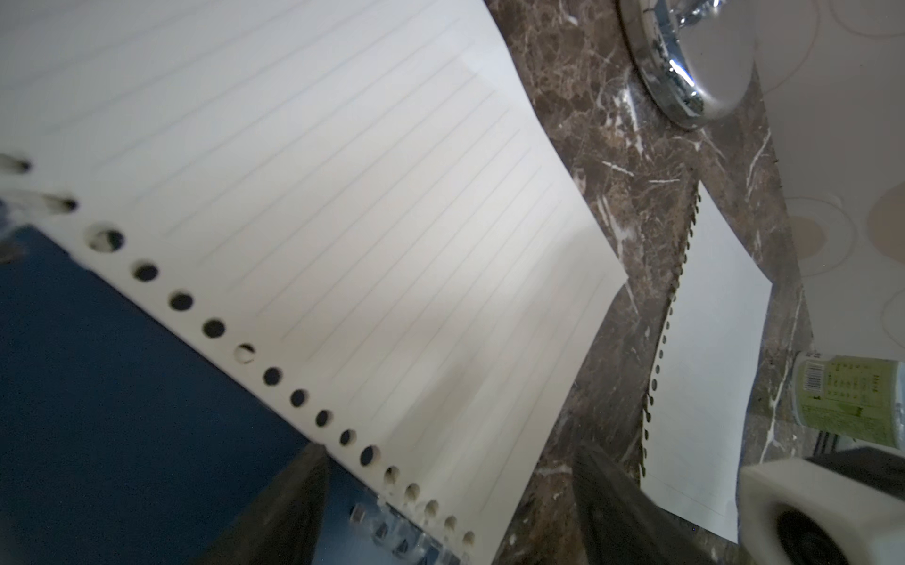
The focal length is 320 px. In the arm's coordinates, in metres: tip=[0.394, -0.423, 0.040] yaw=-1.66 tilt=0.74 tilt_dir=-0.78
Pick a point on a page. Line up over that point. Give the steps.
Page: pixel (303, 159)
Going straight down, the gripper lands at: (418, 435)
Error right in the image: about -0.041 m
Error up in the image: about 0.087 m
Image right, in the arm's axes = (cos(yaw), sin(yaw)) = (cos(-1.66), sin(-1.66)) = (-0.089, -0.996)
Image up, in the arm's axes = (-sin(yaw), cos(yaw)) = (0.996, -0.089)
Move = error right * image right + error up * image up = -0.041 * (-0.089, -0.996) + 0.087 * (0.996, -0.089) = (0.090, 0.033) m
Target = tip + move = (0.394, -0.423) + (0.090, 0.033) = (0.484, -0.390) m
Length of the move = sqrt(0.090^2 + 0.033^2) = 0.096 m
Already lined up (within 0.02 m)? 0.096 >= 0.02, so no
